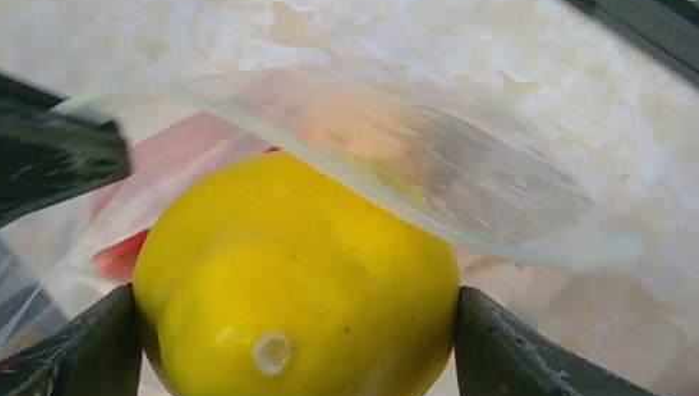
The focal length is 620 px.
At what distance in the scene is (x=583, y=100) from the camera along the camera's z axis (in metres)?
0.38

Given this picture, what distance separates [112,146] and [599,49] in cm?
31.9

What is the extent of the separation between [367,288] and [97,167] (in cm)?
7.3

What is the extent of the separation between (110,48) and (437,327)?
37.2 cm

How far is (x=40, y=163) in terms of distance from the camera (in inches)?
5.30

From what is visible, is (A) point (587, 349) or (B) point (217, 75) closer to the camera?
(A) point (587, 349)

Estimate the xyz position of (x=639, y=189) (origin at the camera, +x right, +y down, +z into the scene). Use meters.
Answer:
(0.166, -0.005, 0.364)

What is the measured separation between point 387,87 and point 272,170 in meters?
0.27

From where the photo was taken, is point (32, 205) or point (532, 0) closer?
point (32, 205)

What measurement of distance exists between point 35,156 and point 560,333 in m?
0.31

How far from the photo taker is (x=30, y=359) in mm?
95

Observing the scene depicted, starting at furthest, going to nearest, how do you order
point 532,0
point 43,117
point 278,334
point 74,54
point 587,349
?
point 74,54 → point 532,0 → point 587,349 → point 43,117 → point 278,334

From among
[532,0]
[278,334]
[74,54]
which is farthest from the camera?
[74,54]

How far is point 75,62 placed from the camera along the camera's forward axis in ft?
1.41

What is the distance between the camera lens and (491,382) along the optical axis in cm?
11.8

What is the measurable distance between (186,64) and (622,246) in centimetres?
29.7

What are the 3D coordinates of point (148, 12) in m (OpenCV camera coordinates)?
(-0.140, -0.129, 0.427)

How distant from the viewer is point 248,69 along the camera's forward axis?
16.13 inches

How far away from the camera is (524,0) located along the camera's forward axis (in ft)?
1.28

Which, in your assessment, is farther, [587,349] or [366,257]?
[587,349]

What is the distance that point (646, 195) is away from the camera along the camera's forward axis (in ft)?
1.19

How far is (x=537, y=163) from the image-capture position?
0.38 m

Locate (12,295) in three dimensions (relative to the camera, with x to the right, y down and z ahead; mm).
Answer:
(-230, 66, 409)
